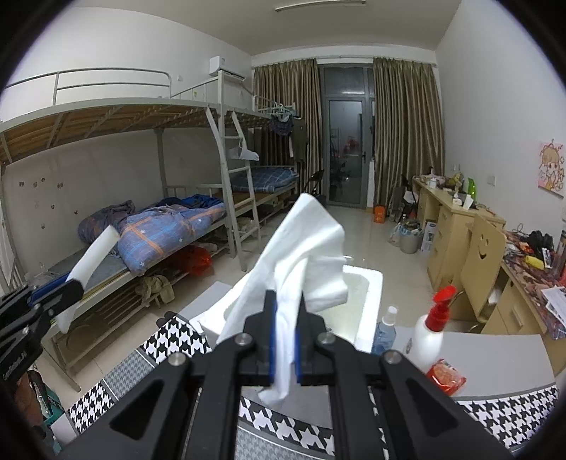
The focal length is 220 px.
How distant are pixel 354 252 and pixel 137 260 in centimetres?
201.7

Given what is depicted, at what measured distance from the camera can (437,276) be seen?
4.879ft

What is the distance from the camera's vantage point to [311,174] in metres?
3.620

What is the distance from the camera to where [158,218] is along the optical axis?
1220 mm

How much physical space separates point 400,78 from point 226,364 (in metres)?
3.939

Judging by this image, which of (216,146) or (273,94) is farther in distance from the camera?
(273,94)

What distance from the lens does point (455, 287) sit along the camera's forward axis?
3.453 ft

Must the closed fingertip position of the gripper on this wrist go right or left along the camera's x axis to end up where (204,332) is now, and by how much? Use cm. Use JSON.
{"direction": "left", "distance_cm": 8.6}

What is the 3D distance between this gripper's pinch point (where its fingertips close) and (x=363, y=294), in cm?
18.3

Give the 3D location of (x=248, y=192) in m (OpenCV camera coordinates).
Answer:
(-0.466, -0.639, 2.789)

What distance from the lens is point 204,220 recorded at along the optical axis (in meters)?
1.642

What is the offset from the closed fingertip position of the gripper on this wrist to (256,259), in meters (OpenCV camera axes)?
(-0.266, 0.142, 2.023)

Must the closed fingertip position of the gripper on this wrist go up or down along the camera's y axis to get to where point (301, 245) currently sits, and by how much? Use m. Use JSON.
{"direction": "up", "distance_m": 0.034}

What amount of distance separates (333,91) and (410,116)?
1394mm

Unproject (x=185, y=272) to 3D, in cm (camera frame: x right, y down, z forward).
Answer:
(-84.5, 26.8, 173.4)

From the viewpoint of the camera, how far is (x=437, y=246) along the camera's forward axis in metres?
1.582

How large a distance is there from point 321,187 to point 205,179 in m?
1.995

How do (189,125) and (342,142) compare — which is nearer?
(189,125)

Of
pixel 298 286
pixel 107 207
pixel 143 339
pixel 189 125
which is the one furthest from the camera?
pixel 189 125

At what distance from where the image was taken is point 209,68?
2340 mm

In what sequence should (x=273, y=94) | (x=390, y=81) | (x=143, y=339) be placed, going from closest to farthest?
(x=143, y=339) < (x=390, y=81) < (x=273, y=94)

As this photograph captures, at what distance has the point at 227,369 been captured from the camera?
0.061m

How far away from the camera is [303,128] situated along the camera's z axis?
3.227m

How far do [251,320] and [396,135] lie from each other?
366.7 centimetres

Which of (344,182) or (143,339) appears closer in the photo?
(143,339)

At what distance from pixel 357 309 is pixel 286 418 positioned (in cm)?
19.1

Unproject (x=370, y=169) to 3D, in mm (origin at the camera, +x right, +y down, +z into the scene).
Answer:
(1462, -1209, 3324)
